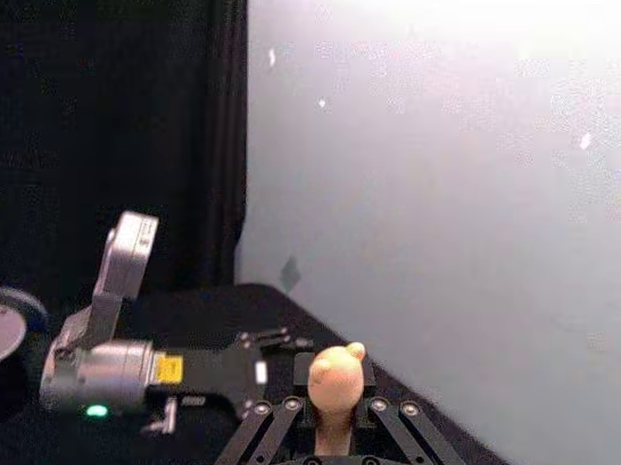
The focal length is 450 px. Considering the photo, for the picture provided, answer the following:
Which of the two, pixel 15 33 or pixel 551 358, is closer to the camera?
pixel 551 358

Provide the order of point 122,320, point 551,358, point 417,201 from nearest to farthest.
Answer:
point 551,358 → point 417,201 → point 122,320

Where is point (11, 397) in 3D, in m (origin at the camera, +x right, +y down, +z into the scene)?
(-0.224, 0.124, 0.336)

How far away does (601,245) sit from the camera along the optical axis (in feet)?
1.373

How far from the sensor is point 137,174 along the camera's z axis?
3.033ft

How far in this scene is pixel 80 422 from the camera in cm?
49.6

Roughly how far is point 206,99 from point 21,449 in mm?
721

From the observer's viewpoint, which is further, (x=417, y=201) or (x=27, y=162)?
(x=27, y=162)

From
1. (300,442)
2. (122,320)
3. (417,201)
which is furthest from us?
(122,320)

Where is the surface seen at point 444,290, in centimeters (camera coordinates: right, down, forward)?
(17.2, 7.4, 57.6)

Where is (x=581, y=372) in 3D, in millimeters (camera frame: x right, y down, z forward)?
(269, 139, 442)

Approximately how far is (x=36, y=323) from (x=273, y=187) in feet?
1.939

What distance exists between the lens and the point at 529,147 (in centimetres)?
46.8

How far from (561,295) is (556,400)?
11.3cm

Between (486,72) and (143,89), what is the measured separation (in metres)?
0.672

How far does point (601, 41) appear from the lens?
1.324 feet

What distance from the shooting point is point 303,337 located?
2.438 ft

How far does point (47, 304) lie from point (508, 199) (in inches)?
34.15

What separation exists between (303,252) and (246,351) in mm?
443

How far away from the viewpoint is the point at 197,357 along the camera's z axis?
0.389m

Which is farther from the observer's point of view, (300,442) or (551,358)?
(551,358)

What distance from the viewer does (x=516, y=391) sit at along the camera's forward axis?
501mm

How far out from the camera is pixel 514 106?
1.566 ft
